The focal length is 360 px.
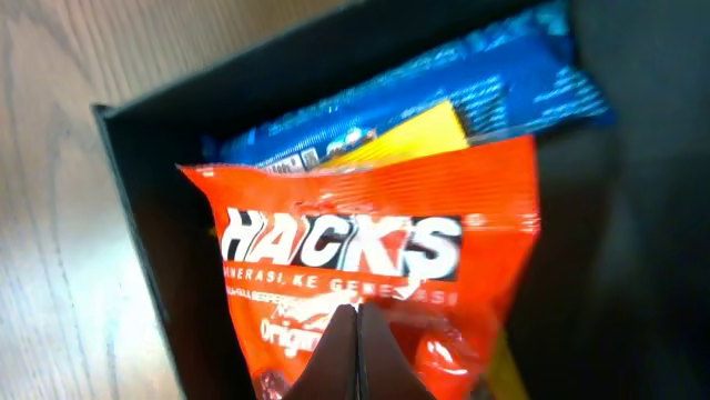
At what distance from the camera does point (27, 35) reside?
23.0cm

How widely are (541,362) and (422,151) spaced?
0.400 ft

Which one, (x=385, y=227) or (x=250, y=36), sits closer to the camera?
(x=385, y=227)

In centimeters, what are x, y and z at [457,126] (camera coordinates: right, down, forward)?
(3.8, -2.6, 13.0)

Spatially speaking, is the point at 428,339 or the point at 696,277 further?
the point at 696,277

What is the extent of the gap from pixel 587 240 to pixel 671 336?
0.05 m

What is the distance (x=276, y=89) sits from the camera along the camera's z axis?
0.466 ft

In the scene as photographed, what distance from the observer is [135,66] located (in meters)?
0.21

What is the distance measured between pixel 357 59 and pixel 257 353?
0.369 ft

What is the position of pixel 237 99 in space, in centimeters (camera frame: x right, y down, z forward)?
(-4.5, -3.9, 14.1)

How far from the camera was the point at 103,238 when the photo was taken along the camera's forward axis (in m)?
0.22

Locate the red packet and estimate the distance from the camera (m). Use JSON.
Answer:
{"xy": [366, 250], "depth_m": 0.111}

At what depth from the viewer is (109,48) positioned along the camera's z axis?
21.7cm

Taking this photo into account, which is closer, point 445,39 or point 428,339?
point 428,339

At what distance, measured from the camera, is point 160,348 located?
8.50 inches

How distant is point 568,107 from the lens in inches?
5.14

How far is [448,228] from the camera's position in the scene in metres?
0.10

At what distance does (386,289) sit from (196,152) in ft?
0.35
